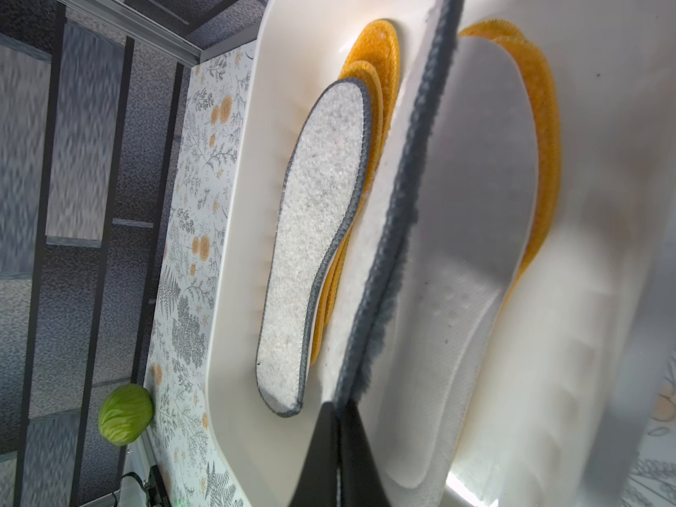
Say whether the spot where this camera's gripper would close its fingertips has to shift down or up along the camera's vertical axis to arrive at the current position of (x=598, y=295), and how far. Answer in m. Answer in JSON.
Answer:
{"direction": "up", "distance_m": 0.033}

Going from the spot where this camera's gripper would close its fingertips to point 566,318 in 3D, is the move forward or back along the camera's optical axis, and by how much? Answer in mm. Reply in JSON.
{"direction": "forward", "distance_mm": 44}

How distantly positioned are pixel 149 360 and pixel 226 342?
502mm

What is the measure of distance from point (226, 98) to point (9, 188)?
1.302ft

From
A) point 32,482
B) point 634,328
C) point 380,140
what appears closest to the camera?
point 634,328

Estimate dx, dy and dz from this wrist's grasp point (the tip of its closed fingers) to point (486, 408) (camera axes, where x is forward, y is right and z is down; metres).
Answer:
(0.063, 0.082, 0.029)

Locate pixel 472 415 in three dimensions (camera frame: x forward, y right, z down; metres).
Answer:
(0.162, 0.077, 0.086)

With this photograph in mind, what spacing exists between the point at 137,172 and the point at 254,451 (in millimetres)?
583

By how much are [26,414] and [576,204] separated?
2.993 feet

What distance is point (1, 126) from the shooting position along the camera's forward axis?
0.445 metres

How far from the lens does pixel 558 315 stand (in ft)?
0.460

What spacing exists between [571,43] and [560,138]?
4.5cm

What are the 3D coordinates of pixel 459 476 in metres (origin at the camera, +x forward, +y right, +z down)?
(0.164, 0.070, 0.121)

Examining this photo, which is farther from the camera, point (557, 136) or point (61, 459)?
point (61, 459)

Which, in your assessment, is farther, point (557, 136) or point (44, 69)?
point (44, 69)

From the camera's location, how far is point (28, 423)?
0.566 m

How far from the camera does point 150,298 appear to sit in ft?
2.165

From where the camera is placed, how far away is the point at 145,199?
603mm

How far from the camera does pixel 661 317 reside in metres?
0.119

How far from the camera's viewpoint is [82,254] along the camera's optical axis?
1.817 feet

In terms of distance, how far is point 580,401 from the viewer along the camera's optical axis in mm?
134

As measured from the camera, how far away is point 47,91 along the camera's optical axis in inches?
18.45

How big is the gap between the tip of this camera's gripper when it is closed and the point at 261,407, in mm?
195

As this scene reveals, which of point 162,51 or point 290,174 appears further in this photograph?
point 162,51

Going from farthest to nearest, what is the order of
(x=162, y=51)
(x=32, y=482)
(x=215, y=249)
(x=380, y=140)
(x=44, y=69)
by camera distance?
(x=32, y=482)
(x=162, y=51)
(x=44, y=69)
(x=215, y=249)
(x=380, y=140)

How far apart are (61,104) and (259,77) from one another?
1.630 feet

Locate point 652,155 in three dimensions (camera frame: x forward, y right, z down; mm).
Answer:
(123, 135, -39)
